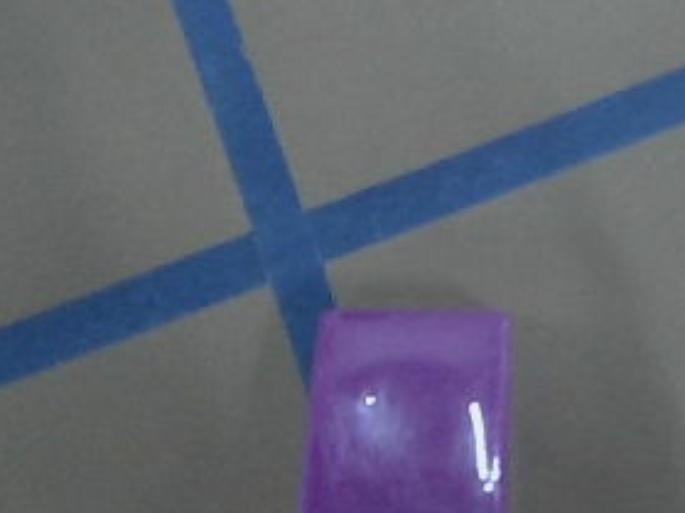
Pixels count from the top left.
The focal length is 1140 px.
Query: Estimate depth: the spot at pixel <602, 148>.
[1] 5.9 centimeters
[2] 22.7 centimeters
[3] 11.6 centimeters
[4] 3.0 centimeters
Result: [2]
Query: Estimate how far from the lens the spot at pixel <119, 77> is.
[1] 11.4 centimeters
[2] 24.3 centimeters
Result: [2]
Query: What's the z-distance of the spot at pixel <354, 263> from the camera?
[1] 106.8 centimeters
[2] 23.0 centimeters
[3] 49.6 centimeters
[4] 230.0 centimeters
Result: [2]
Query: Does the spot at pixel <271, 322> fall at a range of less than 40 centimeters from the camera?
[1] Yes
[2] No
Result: [1]
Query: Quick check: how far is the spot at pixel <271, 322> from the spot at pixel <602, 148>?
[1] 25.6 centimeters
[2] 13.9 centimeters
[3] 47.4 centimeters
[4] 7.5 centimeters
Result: [4]
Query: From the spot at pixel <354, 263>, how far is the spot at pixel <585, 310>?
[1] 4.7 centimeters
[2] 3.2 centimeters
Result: [1]
